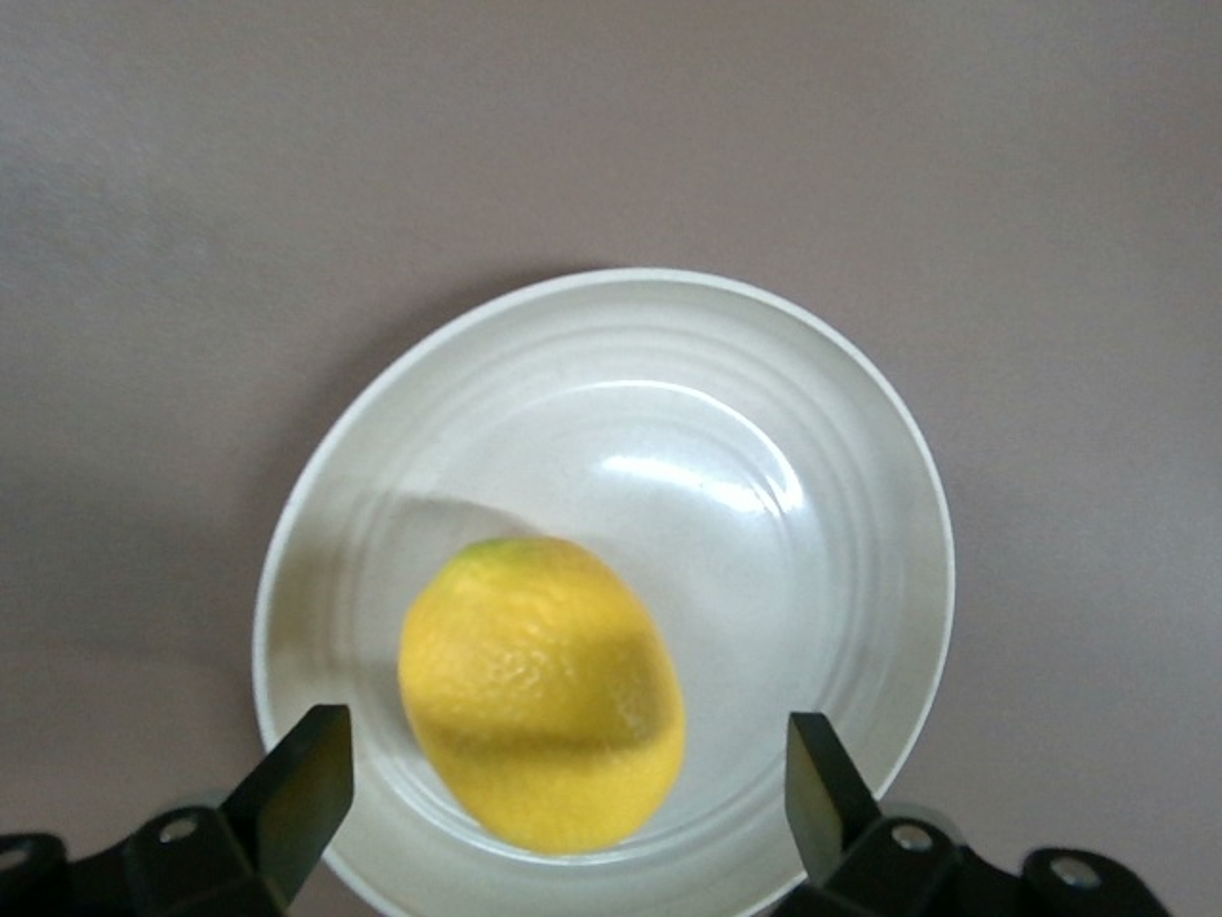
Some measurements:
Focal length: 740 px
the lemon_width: 6.0 cm
